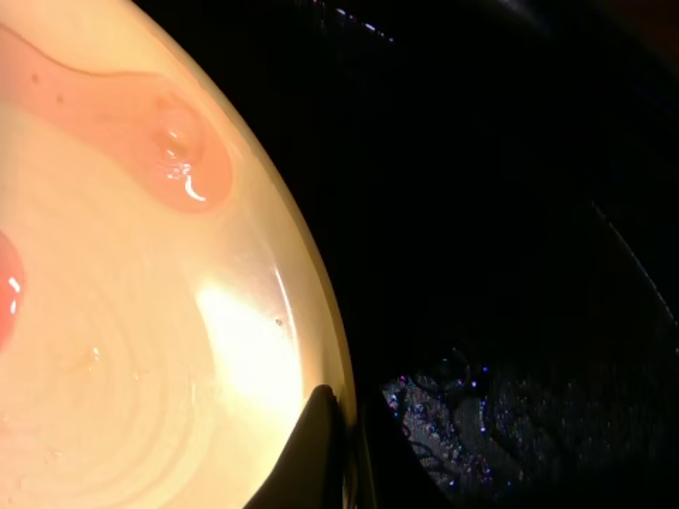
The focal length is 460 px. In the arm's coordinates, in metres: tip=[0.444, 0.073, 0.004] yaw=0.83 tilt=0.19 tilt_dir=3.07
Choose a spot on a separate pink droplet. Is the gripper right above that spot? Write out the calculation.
Separate pink droplet: pixel (191, 161)
Spot straight below the gripper: (334, 411)
Error right in the image ≈ -0.029 m
Error up in the image ≈ 0.051 m
Image right, in the arm's axes = (cos(yaw), sin(yaw)) = (cos(0.83), sin(0.83)) = (0.675, 0.738)
Image up, in the arm's axes = (-sin(yaw), cos(yaw)) = (-0.738, 0.675)
Move = error right × image right + error up × image up = -0.029 × (0.675, 0.738) + 0.051 × (-0.738, 0.675) = (-0.057, 0.013) m
New position = tip + move = (0.444, 0.073) + (-0.057, 0.013) = (0.387, 0.086) m
Length of the move = √((-0.057)² + 0.013²) = 0.058 m
Lined up (within 0.02 m)? 0.058 ≥ 0.02, so no
